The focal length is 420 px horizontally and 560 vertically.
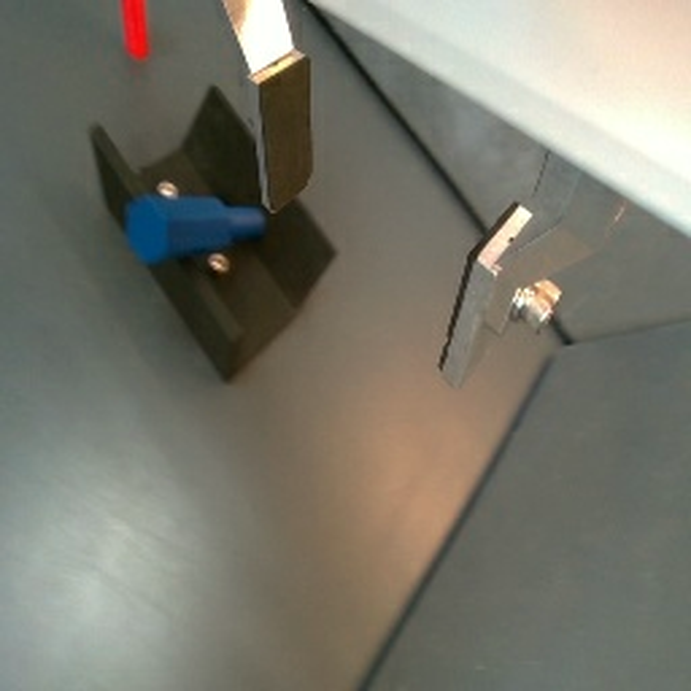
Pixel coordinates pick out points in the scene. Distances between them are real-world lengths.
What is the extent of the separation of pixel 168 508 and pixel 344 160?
235 millimetres

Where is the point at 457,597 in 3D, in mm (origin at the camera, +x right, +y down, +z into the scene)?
(68, 106, 238)

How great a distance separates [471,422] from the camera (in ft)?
0.989

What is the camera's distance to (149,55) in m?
0.316

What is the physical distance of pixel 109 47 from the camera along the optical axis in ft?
1.008

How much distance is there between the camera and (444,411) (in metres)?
0.297

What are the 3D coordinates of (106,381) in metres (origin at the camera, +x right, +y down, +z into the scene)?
(-0.130, 0.014, 0.236)

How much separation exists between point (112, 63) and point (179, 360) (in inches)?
7.18

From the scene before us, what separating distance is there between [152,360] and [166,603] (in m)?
0.101

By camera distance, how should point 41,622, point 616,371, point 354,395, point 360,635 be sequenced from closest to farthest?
point 41,622
point 360,635
point 354,395
point 616,371

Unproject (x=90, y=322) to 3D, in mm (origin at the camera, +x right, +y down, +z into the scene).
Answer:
(-143, -11, 244)

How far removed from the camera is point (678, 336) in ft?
1.032

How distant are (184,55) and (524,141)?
27.8 cm

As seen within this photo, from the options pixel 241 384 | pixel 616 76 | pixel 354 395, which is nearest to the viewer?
pixel 616 76

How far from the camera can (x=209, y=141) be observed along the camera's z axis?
0.283 metres

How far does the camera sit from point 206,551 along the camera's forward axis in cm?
22.5

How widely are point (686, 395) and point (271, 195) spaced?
295 mm

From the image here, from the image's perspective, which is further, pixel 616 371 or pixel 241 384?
pixel 616 371

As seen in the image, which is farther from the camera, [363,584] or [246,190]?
[246,190]

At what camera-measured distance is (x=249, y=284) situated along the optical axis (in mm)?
274

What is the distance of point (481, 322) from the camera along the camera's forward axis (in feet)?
0.365

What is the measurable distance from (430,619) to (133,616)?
155 millimetres

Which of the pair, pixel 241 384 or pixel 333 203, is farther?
pixel 333 203
